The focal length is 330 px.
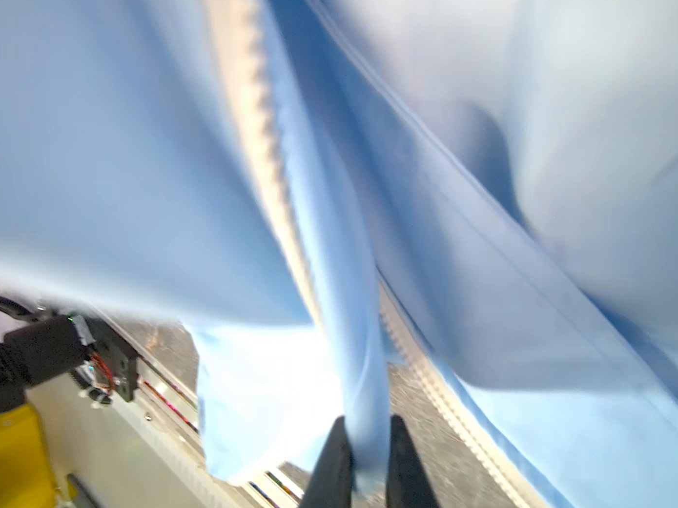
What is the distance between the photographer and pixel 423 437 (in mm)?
186

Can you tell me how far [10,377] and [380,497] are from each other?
37.4cm

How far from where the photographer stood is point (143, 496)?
1.534 ft

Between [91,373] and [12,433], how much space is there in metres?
0.359

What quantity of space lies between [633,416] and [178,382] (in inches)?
13.99

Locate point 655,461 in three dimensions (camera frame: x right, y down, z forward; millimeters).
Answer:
(104, 64, 100)

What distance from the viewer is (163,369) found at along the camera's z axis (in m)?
0.351

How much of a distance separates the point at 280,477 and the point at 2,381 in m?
0.286

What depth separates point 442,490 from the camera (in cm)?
18.7

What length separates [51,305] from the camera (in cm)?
44.9

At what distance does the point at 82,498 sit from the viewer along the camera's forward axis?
2.060 feet

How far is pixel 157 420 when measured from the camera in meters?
0.379

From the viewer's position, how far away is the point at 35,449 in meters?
0.675

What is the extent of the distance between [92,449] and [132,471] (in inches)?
4.99

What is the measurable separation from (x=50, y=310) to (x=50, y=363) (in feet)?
0.305

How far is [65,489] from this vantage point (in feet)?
2.336

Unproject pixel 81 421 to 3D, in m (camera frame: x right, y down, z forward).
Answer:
(-0.390, 0.239, 0.540)

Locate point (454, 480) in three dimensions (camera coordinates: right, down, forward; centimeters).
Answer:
(6.5, 11.9, 18.1)
